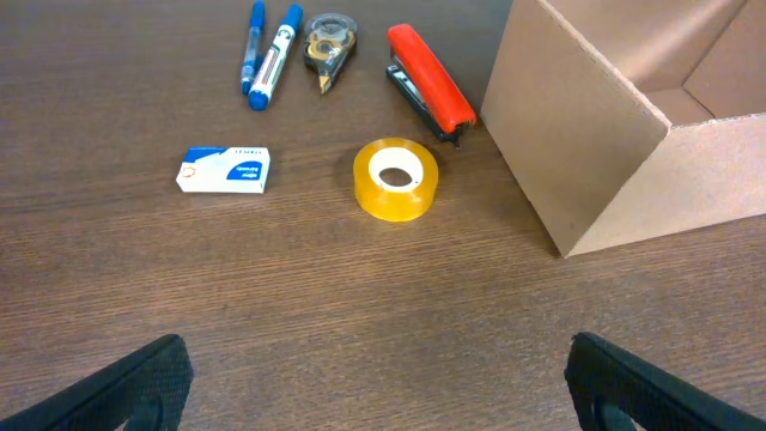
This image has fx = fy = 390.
TCP lateral offset to the marker at (261, 90):
left 0.091 m
hand-cam up/down offset from the tool axis to the marker at (261, 90):
up 0.029 m
remaining fingertip advance to the marker at (261, 90):
0.230 m
